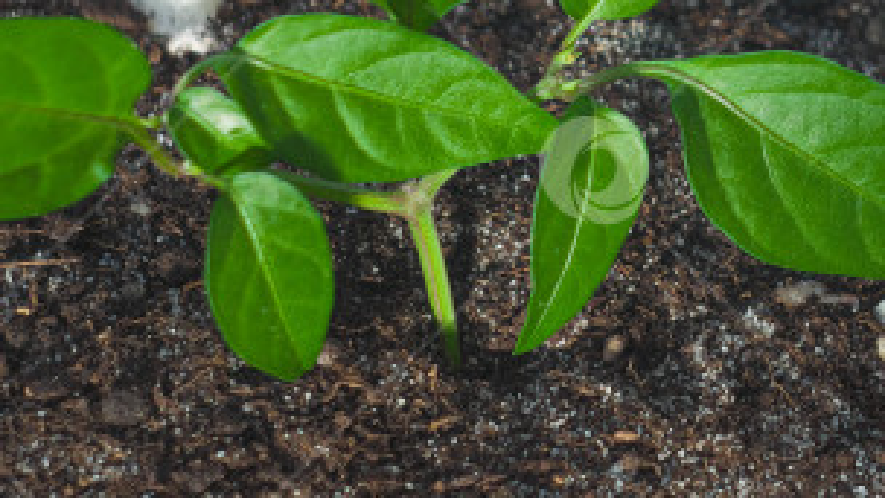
What's the 3D distance the green seedling seen at column 394, row 80 to the plant stem seen at column 438, row 281?
=> Approx. 3 centimetres
Using depth, how far is the surface at column 269, row 88 from the surface at column 475, row 106?
=> Approx. 2 centimetres
What's the distance from my viewpoint to the plant stem?
=> Approx. 22 centimetres
Is the gap between the camera and the green seedling smaller than 10 centimetres?
=> No
